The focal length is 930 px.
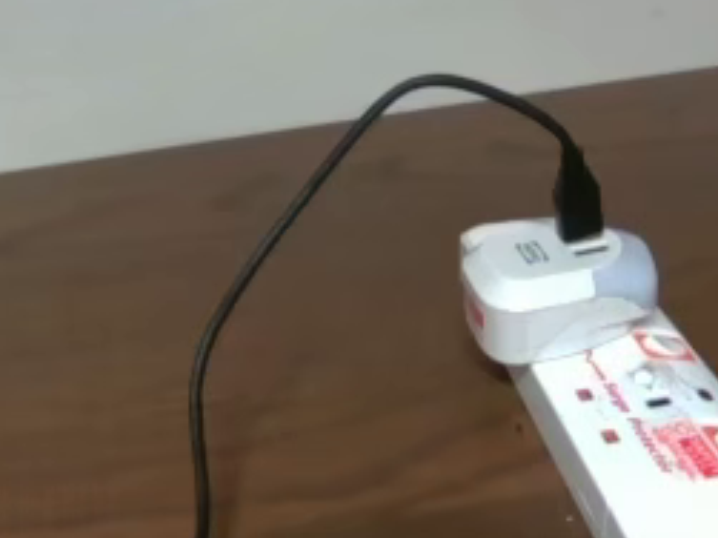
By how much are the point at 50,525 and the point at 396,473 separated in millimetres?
128

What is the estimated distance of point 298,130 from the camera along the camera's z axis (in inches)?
24.49

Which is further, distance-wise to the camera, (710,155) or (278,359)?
(710,155)

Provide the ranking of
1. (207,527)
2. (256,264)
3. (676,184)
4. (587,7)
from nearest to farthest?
1. (207,527)
2. (256,264)
3. (676,184)
4. (587,7)

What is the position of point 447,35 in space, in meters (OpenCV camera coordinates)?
(0.058, -0.153, 0.610)

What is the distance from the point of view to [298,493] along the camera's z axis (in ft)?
1.11

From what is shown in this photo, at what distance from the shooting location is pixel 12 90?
1.899 feet

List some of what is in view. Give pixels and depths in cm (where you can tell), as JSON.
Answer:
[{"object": "cable", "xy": [201, 470]}, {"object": "socket", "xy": [656, 459], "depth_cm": 30.3}]

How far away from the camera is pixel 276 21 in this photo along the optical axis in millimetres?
586

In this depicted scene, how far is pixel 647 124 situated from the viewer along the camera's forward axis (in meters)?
0.58

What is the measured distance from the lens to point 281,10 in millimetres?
583

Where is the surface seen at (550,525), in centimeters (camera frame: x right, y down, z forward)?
(6.4, 8.6, 31.7)

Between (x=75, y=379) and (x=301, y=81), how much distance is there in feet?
0.91

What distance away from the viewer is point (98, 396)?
15.65 inches

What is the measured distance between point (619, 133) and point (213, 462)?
1.123ft

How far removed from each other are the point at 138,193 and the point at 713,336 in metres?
0.34

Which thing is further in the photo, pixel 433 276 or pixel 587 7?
pixel 587 7

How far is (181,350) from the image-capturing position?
0.42 meters
